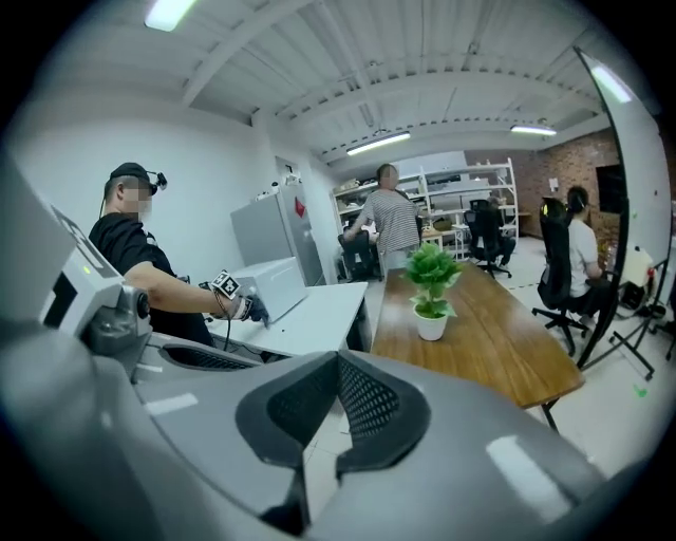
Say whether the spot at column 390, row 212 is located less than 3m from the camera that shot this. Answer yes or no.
Yes
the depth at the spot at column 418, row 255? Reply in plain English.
I'd estimate 0.42m.
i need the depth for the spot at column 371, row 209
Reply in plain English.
1.42m from the camera.
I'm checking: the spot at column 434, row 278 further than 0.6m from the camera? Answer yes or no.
No
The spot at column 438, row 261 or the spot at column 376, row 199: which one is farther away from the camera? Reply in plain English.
I'd go with the spot at column 376, row 199.
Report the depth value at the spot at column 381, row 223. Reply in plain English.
Somewhere near 1.43m.
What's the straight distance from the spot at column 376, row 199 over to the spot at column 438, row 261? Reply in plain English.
1.18m or so.
